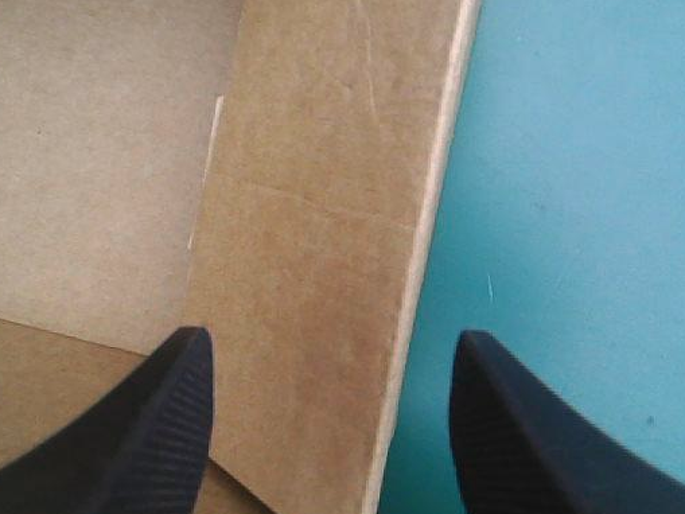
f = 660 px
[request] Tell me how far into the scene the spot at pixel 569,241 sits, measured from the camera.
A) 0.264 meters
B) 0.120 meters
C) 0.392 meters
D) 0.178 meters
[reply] A)
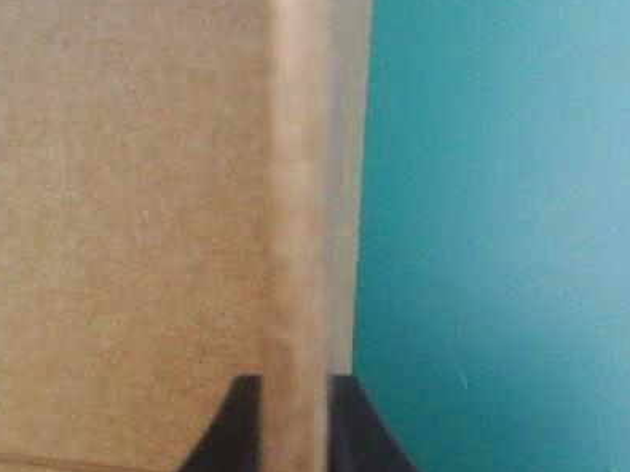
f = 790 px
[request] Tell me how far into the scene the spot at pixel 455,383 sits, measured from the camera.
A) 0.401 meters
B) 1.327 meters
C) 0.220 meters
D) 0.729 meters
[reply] A)
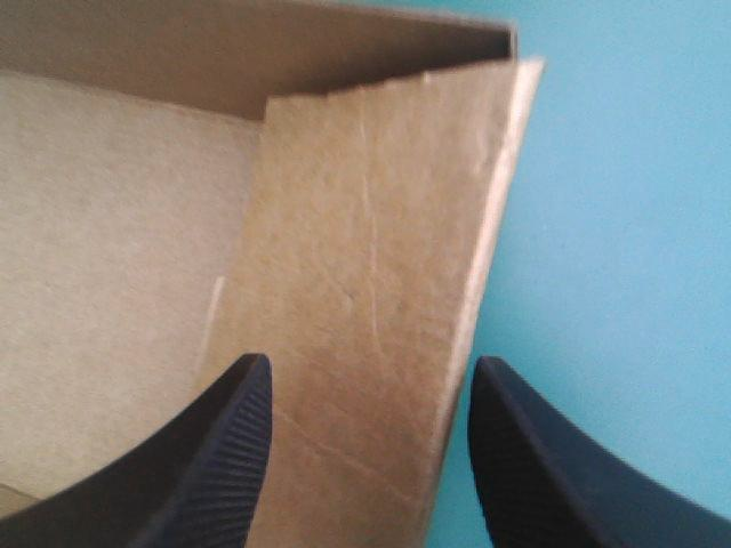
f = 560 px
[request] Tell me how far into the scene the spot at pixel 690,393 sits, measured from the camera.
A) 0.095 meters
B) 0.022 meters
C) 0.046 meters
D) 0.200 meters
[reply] D)
